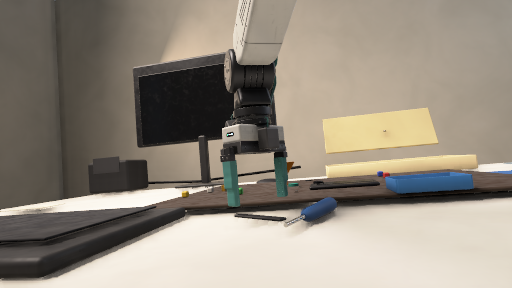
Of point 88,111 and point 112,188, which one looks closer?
point 112,188

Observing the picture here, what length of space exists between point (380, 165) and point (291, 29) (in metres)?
1.57

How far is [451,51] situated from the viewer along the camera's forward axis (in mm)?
2238

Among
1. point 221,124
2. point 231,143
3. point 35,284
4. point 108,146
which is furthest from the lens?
point 108,146

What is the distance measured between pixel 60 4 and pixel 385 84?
3.01 meters

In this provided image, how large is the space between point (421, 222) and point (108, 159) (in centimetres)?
171.1

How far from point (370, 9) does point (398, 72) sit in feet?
1.73

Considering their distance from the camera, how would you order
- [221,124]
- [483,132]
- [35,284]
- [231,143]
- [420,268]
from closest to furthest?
[420,268], [35,284], [231,143], [221,124], [483,132]

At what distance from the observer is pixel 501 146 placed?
214.6cm

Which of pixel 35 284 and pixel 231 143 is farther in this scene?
pixel 231 143

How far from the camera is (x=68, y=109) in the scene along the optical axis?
2876 mm

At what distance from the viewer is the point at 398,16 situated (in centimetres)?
232.3

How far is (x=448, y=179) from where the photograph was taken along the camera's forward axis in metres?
0.56

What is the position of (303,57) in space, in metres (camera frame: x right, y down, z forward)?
(0.373, -0.680, 2.454)

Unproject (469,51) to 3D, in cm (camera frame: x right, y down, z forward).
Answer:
(151.4, -65.6, 221.4)

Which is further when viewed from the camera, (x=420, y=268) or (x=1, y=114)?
(x=1, y=114)

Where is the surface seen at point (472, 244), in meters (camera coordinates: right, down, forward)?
(0.214, 0.099, 0.308)

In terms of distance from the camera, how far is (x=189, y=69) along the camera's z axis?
173.1cm

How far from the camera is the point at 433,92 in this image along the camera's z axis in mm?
2250

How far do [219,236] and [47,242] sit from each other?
0.22 m

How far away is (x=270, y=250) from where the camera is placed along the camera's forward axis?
349mm

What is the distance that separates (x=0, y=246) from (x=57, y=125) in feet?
9.49

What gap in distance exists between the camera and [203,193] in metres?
0.99
